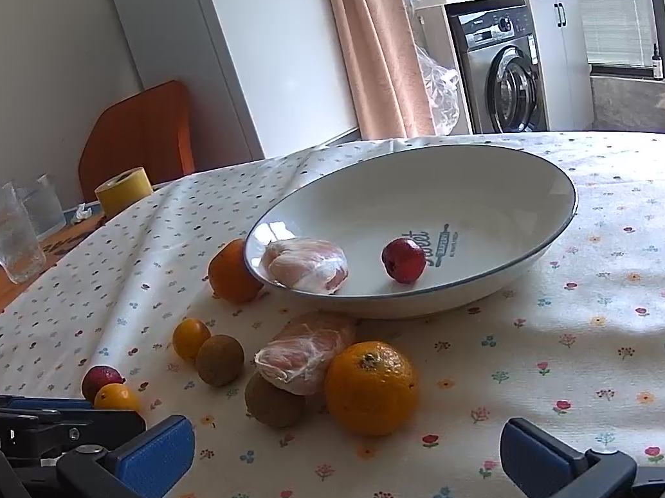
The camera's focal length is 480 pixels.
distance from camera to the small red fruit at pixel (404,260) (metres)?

0.265 m

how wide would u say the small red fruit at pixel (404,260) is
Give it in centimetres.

2.6 cm

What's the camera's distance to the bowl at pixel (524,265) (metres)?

0.212 m

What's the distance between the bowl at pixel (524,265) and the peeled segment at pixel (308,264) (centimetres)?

10.4 cm

